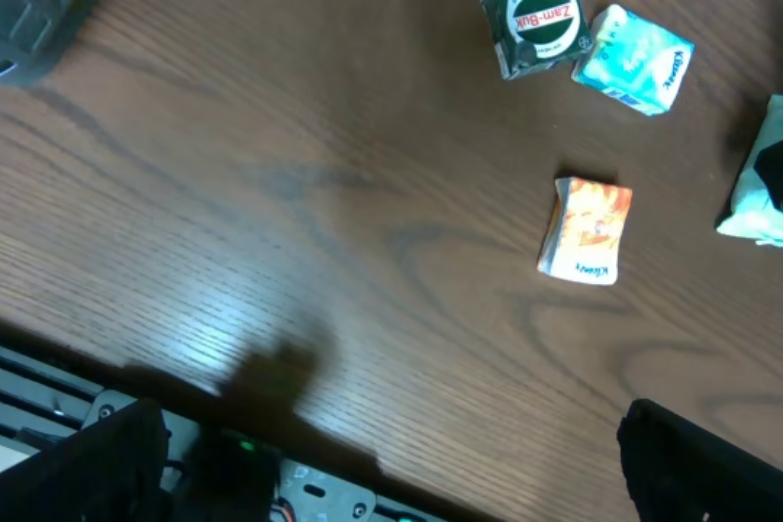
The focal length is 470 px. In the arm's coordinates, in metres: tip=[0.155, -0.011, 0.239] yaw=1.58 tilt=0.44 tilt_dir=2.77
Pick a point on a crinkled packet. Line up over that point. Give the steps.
Crinkled packet: at (593, 205)
Where the gripper would land: (328, 290)
Error right in the picture ≈ 0.187 m
Error up in the picture ≈ 0.062 m
Picture right, in the arm's axes = (cos(yaw), sin(yaw)) = (cos(1.58), sin(1.58)) = (-0.009, 1.000)
Picture up, in the arm's axes = (-sin(yaw), cos(yaw)) = (-1.000, -0.009)
Move = error right · picture right + error up · picture up = 0.187 · (-0.009, 1.000) + 0.062 · (-1.000, -0.009) = (-0.064, 0.186) m
Goal = tip + move = (0.155, -0.011) + (-0.064, 0.186) = (0.091, 0.175) m
Length of the move = √((-0.064)² + 0.186²) = 0.197 m
Lined up already (within 0.02 m)? 0.197 ≥ 0.02, so no
